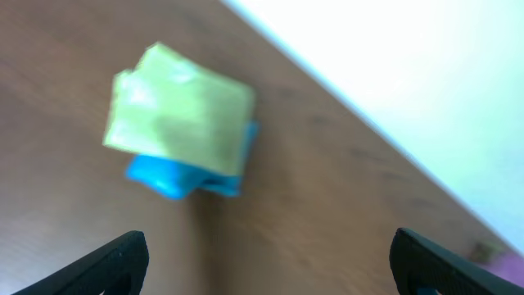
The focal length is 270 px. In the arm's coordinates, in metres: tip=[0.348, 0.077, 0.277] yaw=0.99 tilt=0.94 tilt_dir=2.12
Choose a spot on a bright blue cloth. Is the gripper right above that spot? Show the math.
Bright blue cloth: pixel (173, 177)
Spot straight below the gripper: (145, 246)
Gap right in the picture: about 0.014 m
Gap up in the picture: about 0.080 m
Picture right, in the arm's axes = (cos(yaw), sin(yaw)) = (cos(0.99), sin(0.99)) = (0.549, 0.836)
Picture up, in the arm's axes = (-sin(yaw), cos(yaw)) = (-0.836, 0.549)
Move = gap right * picture right + gap up * picture up = 0.014 * (0.549, 0.836) + 0.080 * (-0.836, 0.549) = (-0.059, 0.056) m
Goal = tip + move = (0.348, 0.077) + (-0.059, 0.056) = (0.289, 0.133) m
Distance to move = sqrt((-0.059)^2 + 0.056^2) = 0.081 m
Lined up (within 0.02 m)? 0.081 >= 0.02, so no
